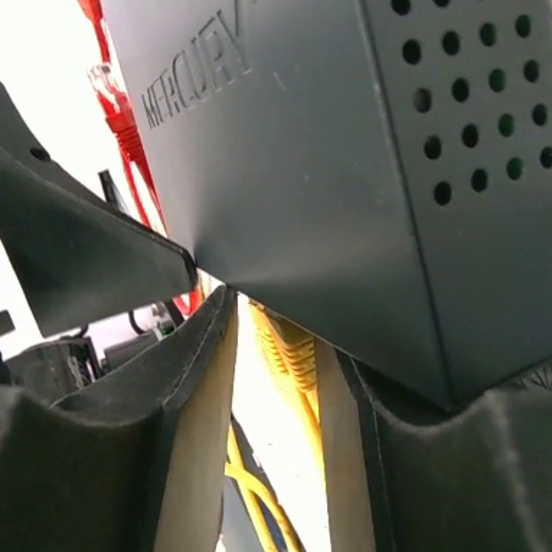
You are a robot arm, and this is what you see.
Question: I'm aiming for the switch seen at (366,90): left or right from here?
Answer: right

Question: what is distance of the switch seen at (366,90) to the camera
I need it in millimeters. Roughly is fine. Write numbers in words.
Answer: sixty millimetres

